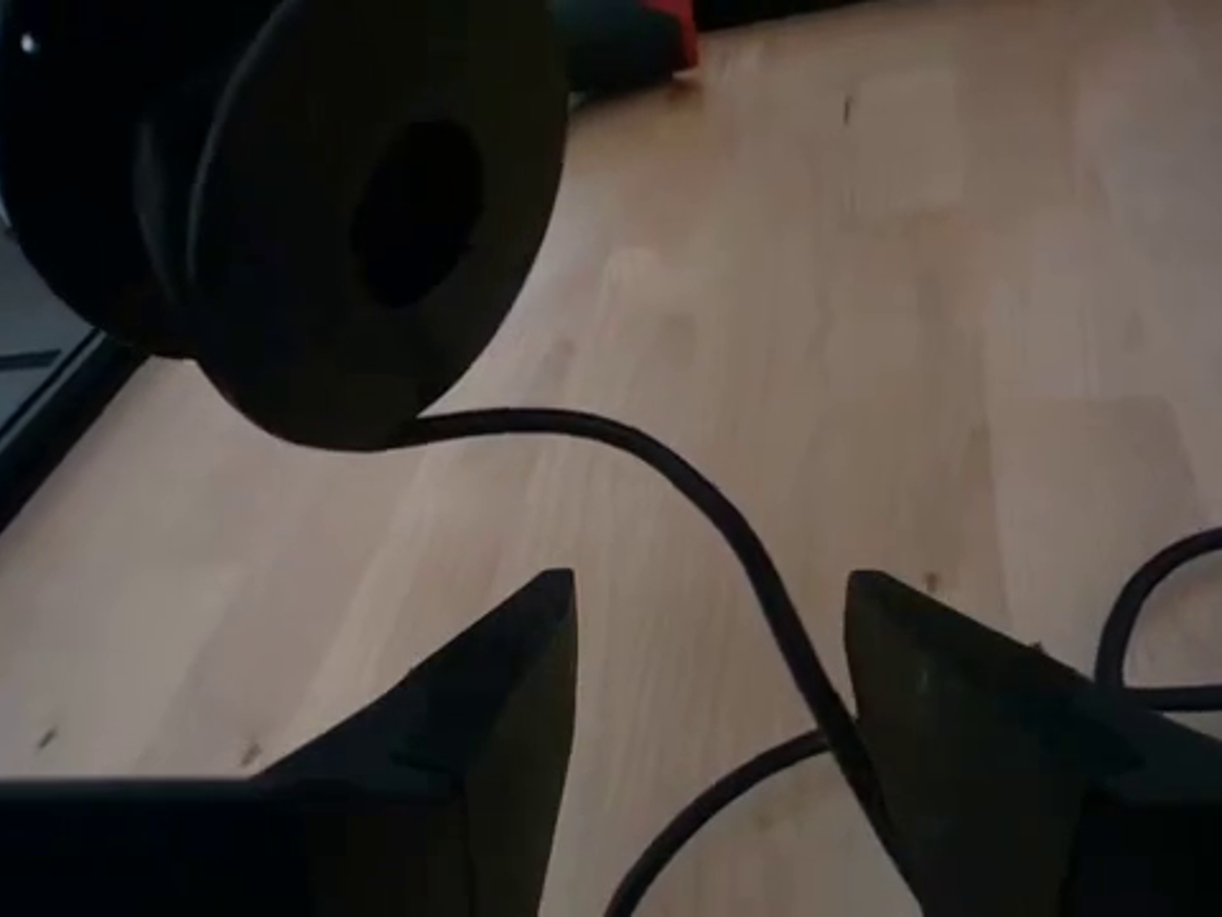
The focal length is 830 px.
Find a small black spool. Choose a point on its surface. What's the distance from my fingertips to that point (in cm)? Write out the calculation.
Where the fingertips would meet: at (713, 609), depth ≈ 11.0 cm
Small black spool: at (278, 164), depth ≈ 9.0 cm
Forward = object depth - fingertip depth = 9.0 - 11.0 = -2.0 cm
Right of the fingertips ≈ -4.9 cm
Down from the fingertips ≈ -5.2 cm
Straight-line distance = √(forward² + right² + down²) = √((-2.0)² + (-4.9)² + (-5.2)²) = 7.4 cm
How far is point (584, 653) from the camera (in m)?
0.206
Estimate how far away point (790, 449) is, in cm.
23.3
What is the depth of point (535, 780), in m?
0.081
